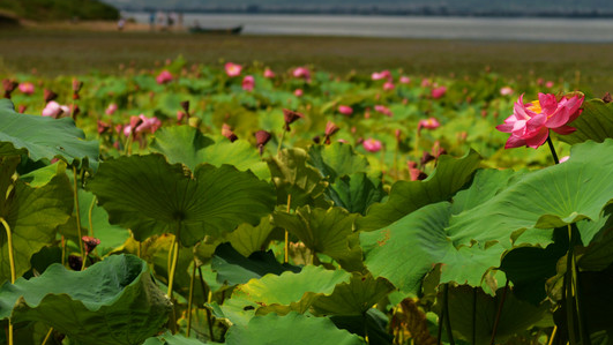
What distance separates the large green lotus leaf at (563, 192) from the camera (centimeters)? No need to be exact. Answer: 255 centimeters.
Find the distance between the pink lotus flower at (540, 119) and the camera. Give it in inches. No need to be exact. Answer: 102 inches.
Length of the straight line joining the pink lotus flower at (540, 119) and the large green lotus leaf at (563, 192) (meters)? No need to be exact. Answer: 0.17 meters.
